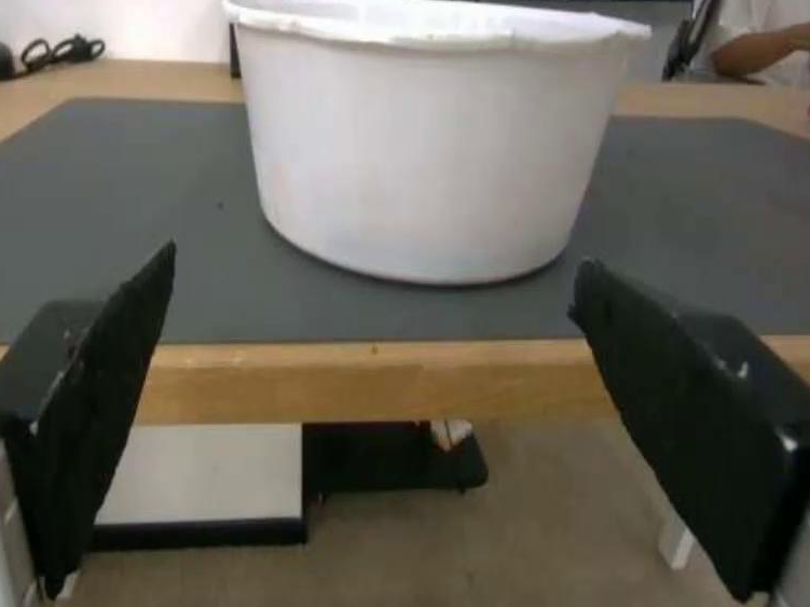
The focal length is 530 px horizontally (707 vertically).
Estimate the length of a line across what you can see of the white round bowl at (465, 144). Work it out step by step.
Actual span ≈ 18.4 cm
Edges: (248, 126), (597, 155)
Span in the image = √((597 − 248)² + (155 − 126)²) = 350 px
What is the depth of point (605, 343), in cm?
11.6
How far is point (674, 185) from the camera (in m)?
0.43
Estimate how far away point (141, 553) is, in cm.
112.5
